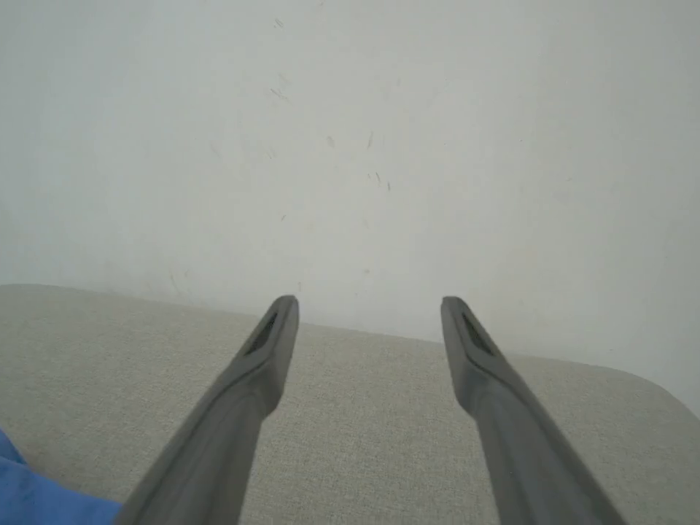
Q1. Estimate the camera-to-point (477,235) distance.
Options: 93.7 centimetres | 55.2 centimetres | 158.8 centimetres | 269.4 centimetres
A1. 55.2 centimetres

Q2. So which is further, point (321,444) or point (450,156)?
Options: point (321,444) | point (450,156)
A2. point (450,156)

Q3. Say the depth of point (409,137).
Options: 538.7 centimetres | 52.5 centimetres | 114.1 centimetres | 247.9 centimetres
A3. 52.5 centimetres

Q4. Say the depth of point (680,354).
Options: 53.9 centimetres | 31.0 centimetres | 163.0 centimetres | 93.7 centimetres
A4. 53.9 centimetres

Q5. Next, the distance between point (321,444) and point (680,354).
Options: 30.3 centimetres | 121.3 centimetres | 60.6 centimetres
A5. 60.6 centimetres

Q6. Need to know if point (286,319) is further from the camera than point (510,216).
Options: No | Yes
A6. No

